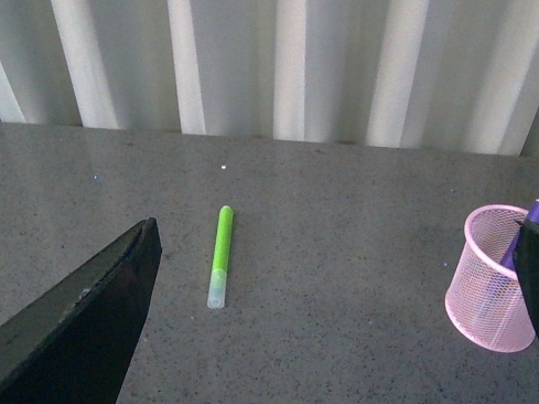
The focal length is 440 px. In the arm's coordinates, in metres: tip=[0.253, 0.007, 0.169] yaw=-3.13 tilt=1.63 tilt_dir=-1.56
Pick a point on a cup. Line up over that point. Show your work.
Cup: pixel (485, 300)
Going straight down, the gripper lands: below the image
Offset right in the image ≈ 0.158 m
Offset up in the image ≈ 0.186 m
Image right, in the arm's axes = (cos(yaw), sin(yaw)) = (cos(-3.13), sin(-3.13)) = (-1.000, -0.012)
Image up, in the arm's axes = (-sin(yaw), cos(yaw)) = (0.012, -1.000)
Move = offset right × image right + offset up × image up = 0.158 × (-1.000, -0.012) + 0.186 × (0.012, -1.000) = (-0.156, -0.188) m
Target = tip + move = (0.253, 0.007) + (-0.156, -0.188) = (0.097, -0.181) m
Length of the move = √((-0.156)² + (-0.188)²) = 0.244 m
Lined up already (within 0.02 m)? 0.244 ≥ 0.02, so no
